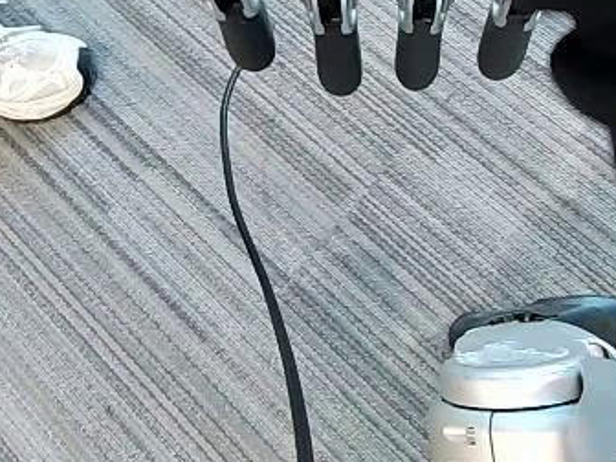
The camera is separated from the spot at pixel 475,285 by 58 cm.
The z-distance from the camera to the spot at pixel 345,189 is 64 cm.
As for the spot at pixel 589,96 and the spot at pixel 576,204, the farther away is the spot at pixel 576,204.
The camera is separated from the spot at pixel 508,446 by 25 cm.
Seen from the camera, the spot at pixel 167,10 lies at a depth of 75 cm.
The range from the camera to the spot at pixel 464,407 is 27 cm.
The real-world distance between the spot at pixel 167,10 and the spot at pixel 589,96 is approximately 76 cm.
